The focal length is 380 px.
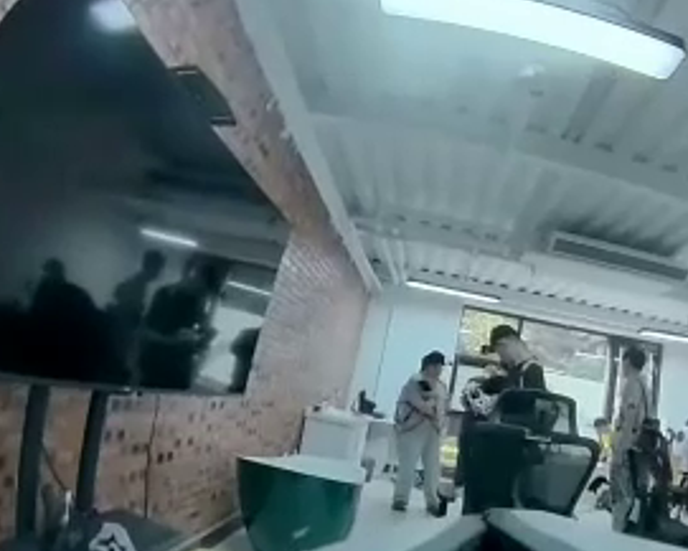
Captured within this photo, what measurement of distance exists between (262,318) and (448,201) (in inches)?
105.99

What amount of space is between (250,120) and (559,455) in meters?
2.24

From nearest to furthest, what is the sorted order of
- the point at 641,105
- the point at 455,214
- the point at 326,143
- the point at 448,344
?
the point at 641,105, the point at 326,143, the point at 455,214, the point at 448,344

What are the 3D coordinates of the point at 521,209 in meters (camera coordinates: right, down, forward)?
(1.684, -0.688, 3.433)

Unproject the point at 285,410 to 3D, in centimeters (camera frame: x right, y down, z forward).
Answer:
(-58.5, 122.6, 358.4)

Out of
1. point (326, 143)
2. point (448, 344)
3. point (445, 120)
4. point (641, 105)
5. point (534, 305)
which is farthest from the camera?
point (448, 344)

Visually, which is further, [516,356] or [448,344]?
[448,344]

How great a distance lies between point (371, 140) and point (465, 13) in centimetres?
192.4

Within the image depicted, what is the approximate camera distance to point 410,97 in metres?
2.65

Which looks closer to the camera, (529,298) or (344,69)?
(344,69)

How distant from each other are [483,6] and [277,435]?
3493 millimetres

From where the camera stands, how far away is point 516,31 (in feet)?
4.43

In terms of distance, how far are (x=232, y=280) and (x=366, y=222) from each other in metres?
2.93

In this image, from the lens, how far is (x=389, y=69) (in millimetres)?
2469

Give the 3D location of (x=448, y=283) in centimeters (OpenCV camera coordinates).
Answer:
(146.4, 9.6, 536.4)

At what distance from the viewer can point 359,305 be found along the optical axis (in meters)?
5.72

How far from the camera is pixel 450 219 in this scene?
4178mm

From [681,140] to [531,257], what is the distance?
2.04 meters

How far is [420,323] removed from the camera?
5711 millimetres

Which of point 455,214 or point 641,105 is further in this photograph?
point 455,214

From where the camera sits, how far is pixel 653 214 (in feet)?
8.59

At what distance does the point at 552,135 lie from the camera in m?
2.38

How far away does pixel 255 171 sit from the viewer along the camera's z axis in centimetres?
235.9
